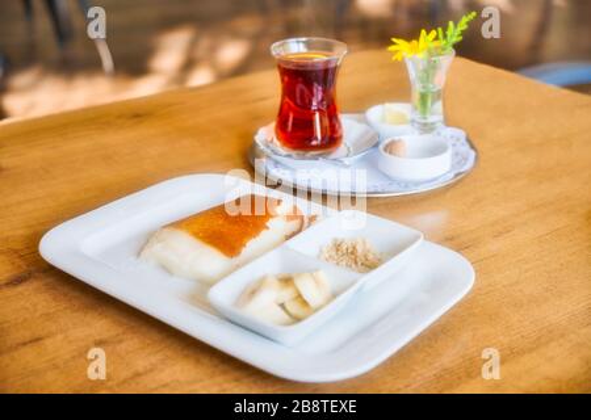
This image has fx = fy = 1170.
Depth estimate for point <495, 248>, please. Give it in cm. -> 82.8 cm.
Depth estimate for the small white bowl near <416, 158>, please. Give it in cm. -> 94.1 cm.
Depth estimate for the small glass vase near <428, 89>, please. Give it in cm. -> 98.1 cm.
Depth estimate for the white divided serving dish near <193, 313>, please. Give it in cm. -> 74.6 cm.
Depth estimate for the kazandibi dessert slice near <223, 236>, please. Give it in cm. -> 80.2 cm.
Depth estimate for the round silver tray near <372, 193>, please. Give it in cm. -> 89.8 cm.
